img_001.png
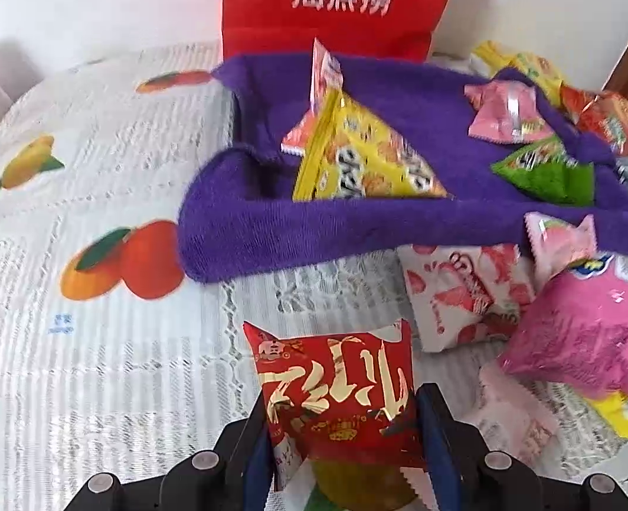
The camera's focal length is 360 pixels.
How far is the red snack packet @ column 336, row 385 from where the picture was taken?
Approximately 0.093m.
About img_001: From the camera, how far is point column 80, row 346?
Approximately 0.153m.
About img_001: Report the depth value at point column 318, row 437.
Approximately 0.091m.
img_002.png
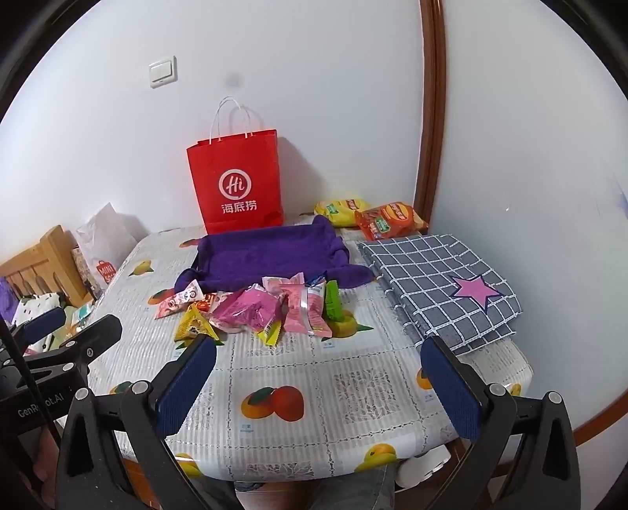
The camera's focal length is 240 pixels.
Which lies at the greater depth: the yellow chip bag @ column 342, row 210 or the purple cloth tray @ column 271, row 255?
The yellow chip bag.
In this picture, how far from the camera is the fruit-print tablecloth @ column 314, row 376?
Approximately 0.311m.
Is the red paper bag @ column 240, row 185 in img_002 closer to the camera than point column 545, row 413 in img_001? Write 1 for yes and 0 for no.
0
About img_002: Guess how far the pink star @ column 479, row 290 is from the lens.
Approximately 0.398m.
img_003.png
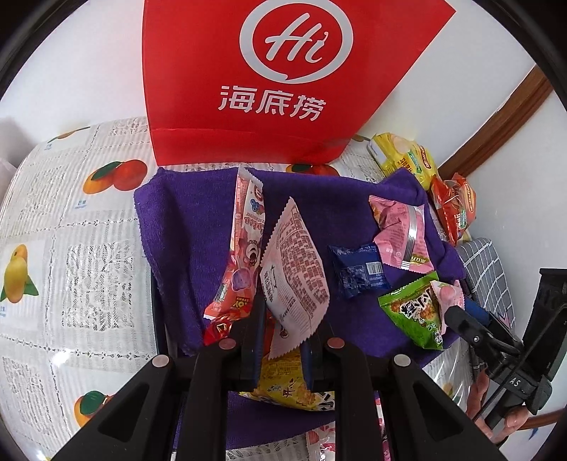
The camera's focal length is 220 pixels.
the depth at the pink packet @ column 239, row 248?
Approximately 0.151m.
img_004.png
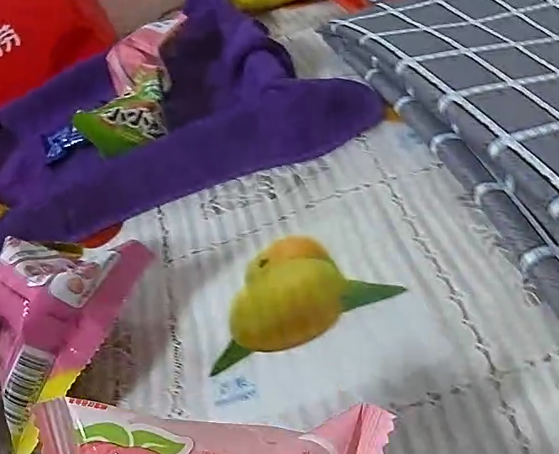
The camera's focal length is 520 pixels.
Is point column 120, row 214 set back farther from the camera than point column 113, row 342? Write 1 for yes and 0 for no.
1
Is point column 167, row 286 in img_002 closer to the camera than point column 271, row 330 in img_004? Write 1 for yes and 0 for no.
0
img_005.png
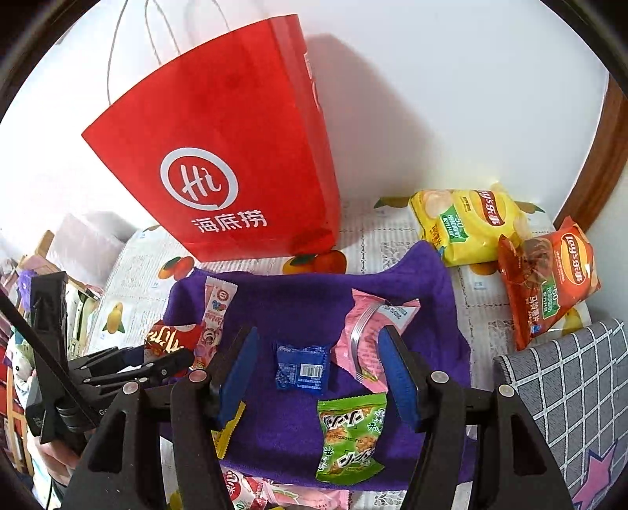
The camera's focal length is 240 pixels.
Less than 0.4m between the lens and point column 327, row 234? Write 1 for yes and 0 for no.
1
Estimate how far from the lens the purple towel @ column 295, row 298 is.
Approximately 0.268m.
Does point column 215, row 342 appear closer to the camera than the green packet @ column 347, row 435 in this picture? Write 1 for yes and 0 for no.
0
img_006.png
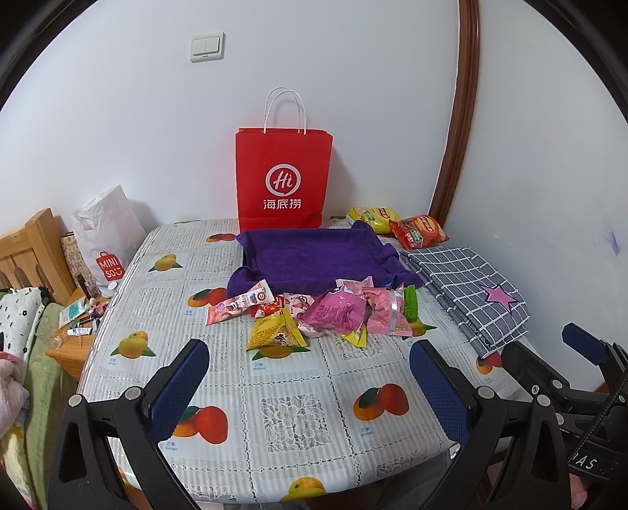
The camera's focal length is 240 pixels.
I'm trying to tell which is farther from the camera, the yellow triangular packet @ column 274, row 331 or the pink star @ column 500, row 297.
The pink star.
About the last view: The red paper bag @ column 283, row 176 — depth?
Approximately 0.540m.
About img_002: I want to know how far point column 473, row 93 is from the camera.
Approximately 0.410m.
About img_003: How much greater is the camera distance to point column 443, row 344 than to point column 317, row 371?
Approximately 0.101m.
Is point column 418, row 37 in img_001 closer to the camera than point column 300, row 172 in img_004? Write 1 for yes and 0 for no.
0
